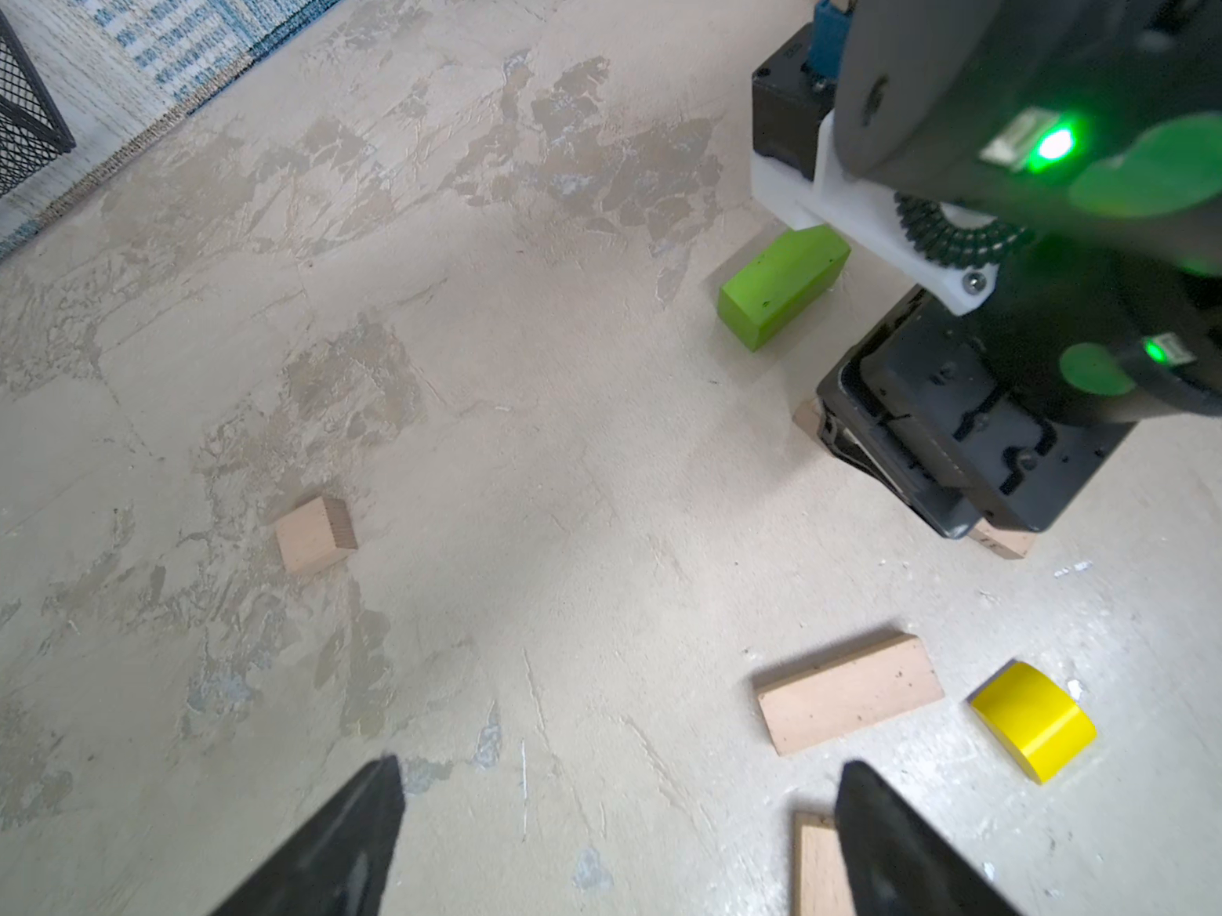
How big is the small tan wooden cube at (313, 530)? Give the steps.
Real size ≈ 3.3 cm
Endpoints: (305, 504), (326, 567)
Apparent size = √((326 - 305)² + (567 - 504)²) = 66 px
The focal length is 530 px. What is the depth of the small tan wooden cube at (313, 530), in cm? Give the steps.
Distance from the camera = focal length · real size / apparent size = 530 · 3.3 / 66 = 26.5 cm
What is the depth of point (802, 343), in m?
0.282
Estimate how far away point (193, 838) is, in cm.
26.8
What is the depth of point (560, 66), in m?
0.349
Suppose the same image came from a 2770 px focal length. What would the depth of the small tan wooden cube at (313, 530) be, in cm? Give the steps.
Distance from the camera = focal length · real size / apparent size = 2770 · 3.3 / 66 = 138.5 cm
